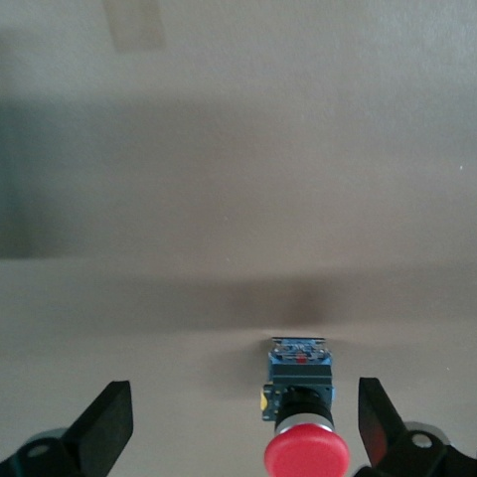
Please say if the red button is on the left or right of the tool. right
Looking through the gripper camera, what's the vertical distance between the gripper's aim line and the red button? down: 2.3 cm
